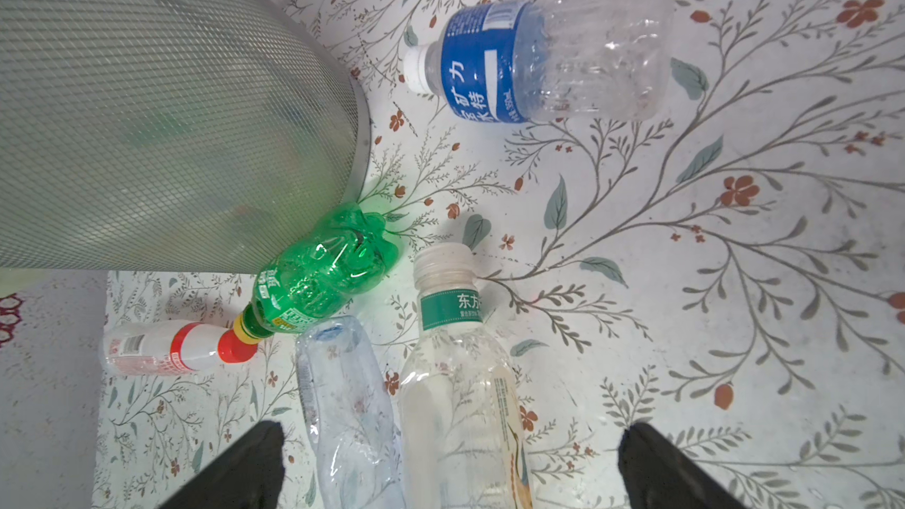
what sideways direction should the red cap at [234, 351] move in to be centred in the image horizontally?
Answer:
right
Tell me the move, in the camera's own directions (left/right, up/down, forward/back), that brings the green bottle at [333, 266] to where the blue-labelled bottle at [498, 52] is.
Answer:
right: 11.1cm, up: 11.2cm, back: 6.1cm
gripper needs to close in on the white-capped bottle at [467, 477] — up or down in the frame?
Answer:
down
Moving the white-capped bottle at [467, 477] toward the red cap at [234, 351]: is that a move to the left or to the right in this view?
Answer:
left
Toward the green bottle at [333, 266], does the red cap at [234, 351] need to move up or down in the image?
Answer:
up
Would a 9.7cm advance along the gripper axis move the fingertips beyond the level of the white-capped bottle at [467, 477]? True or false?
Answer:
true
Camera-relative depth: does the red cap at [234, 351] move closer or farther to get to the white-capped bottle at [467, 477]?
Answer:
closer
